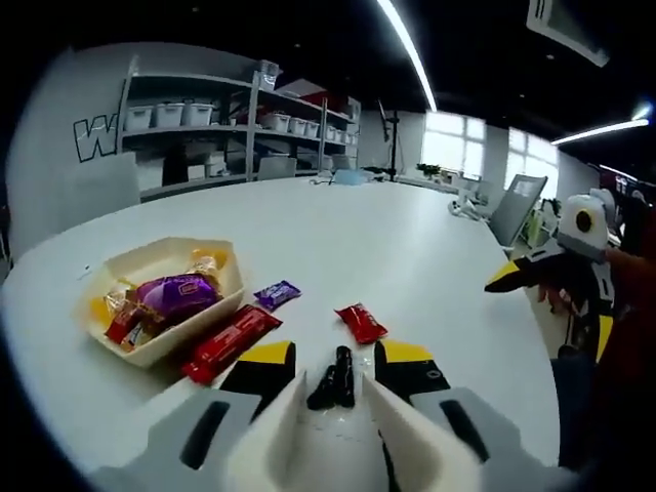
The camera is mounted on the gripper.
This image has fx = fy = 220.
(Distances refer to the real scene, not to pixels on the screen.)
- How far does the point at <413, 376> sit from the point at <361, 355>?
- roughly 9 cm
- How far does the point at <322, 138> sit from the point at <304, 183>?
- roughly 245 cm
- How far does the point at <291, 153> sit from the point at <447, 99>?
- roughly 375 cm
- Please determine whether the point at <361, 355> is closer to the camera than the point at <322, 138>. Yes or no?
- yes
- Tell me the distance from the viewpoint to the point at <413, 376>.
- roughly 7 cm
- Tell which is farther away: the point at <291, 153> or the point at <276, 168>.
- the point at <291, 153>
